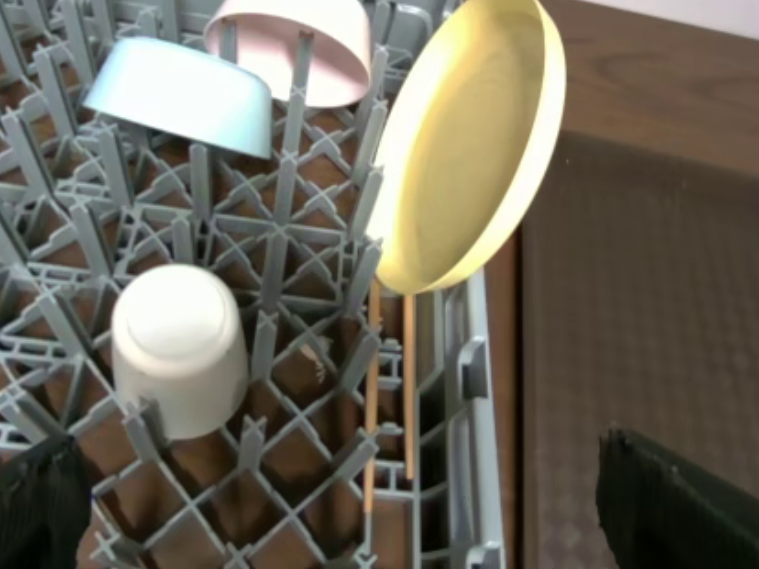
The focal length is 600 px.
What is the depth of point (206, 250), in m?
0.402
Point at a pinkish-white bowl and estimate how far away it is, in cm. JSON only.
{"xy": [286, 0], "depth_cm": 36.3}
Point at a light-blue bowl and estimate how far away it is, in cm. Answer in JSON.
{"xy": [169, 87], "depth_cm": 32.8}
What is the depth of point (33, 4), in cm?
47.4
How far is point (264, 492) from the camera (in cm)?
33.9
